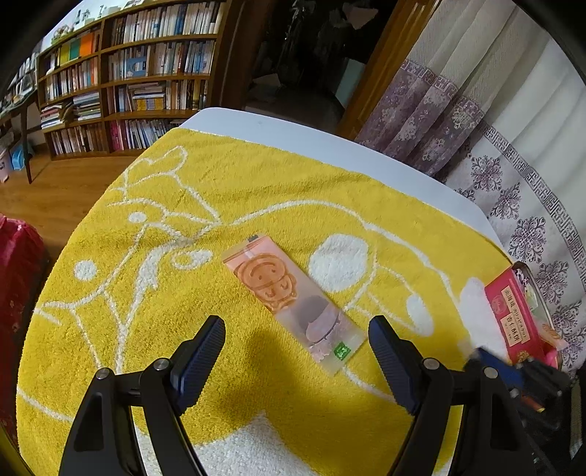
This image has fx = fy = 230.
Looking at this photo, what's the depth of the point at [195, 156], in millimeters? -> 237 mm
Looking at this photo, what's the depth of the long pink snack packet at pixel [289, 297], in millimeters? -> 151 mm
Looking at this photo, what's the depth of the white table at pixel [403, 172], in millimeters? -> 406 mm
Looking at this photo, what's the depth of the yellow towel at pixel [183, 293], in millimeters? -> 141 mm
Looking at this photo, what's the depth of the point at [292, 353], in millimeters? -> 141 mm
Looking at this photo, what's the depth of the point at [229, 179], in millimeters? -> 226 mm
